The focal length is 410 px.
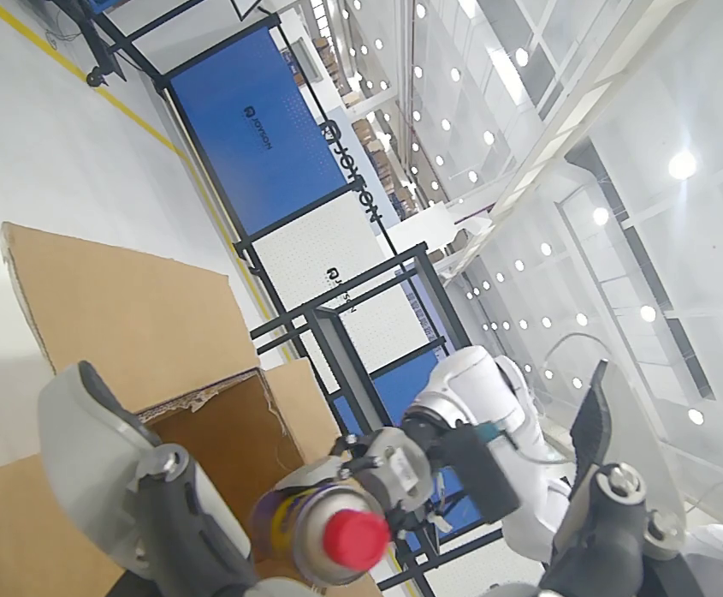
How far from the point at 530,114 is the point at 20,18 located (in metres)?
5.052

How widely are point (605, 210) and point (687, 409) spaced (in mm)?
2934

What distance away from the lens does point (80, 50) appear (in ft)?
8.282

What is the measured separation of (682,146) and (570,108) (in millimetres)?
1280

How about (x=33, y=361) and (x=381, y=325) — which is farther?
(x=381, y=325)

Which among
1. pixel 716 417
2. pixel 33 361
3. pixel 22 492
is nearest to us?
pixel 22 492

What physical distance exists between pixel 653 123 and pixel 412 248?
4.943m

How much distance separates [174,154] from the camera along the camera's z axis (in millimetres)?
3202

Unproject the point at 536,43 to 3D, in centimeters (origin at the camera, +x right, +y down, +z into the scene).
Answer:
(200.5, -293.6, 479.1)

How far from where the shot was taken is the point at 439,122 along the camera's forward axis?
258.60 inches

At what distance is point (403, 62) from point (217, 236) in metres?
4.337

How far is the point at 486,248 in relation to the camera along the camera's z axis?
6.853 m

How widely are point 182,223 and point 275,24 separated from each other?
6.293 feet

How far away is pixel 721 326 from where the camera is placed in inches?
170.68

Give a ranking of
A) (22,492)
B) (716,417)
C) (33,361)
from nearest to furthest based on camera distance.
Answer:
(22,492), (33,361), (716,417)

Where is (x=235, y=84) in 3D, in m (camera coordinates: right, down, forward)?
(-0.997, -1.697, 3.523)

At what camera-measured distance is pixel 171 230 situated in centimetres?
252.9

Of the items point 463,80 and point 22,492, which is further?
point 463,80

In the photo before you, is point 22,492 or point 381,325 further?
point 381,325

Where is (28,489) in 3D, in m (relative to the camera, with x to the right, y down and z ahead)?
(-0.184, 0.104, 0.220)

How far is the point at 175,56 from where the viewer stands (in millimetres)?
3497

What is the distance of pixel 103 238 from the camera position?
183.9 cm

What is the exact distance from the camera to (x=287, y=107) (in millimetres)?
3440
